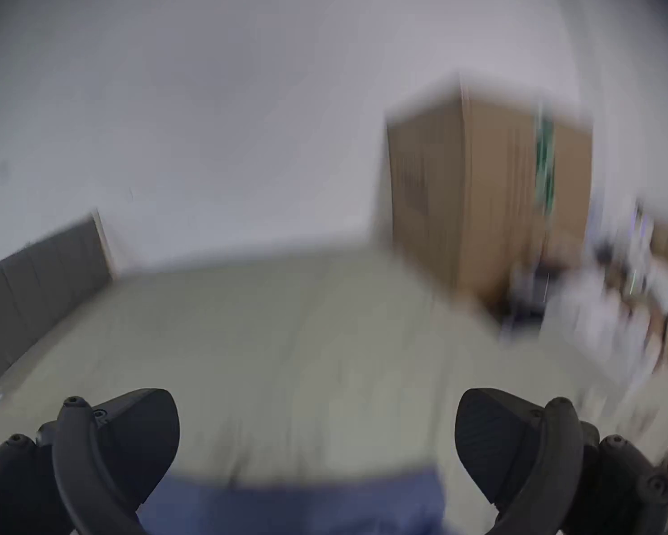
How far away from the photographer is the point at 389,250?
111.7 cm

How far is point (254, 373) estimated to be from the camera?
0.478m

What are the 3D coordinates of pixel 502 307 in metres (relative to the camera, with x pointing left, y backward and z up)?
(-0.480, -0.623, -0.108)

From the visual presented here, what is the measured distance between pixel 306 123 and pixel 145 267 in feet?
3.578

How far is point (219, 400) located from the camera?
405mm

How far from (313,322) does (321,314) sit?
1.51 inches

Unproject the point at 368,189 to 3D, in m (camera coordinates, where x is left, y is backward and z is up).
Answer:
(-0.156, -1.102, 0.346)

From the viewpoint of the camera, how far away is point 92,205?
3.136 feet

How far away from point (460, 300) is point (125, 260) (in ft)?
5.113

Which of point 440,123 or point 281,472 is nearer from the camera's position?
point 281,472

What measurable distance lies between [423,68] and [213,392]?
54.83 inches

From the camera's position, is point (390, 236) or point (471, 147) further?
point (390, 236)

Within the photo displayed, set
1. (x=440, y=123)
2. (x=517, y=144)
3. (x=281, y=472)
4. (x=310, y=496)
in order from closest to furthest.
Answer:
(x=310, y=496), (x=281, y=472), (x=517, y=144), (x=440, y=123)

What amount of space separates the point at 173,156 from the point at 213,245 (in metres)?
0.470

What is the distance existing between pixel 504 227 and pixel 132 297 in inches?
52.83

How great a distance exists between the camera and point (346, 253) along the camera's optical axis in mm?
1123

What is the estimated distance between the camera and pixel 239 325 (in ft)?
2.129

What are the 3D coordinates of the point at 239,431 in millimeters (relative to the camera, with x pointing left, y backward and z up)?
(152, -345, -271)

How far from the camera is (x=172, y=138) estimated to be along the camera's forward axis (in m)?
0.914

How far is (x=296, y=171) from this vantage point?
3.421 ft

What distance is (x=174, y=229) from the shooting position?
3.525 feet

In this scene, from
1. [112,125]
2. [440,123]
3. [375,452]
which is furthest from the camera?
[112,125]

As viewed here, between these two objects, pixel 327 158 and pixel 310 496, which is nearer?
pixel 310 496
